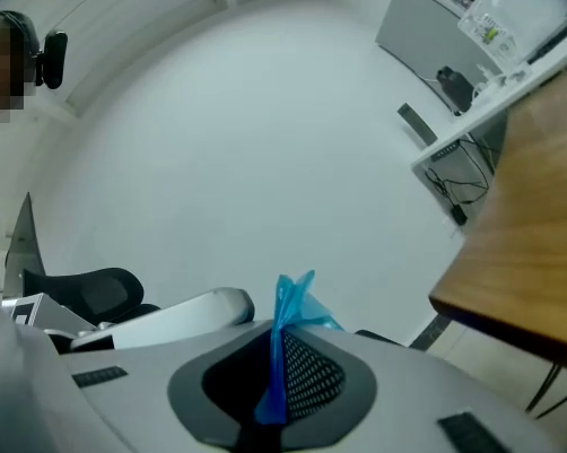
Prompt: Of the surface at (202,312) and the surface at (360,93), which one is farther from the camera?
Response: surface at (360,93)

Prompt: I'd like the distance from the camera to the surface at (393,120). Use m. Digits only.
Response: 0.687

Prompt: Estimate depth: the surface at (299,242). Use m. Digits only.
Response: 0.635

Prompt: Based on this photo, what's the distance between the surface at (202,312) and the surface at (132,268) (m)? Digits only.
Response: 0.886

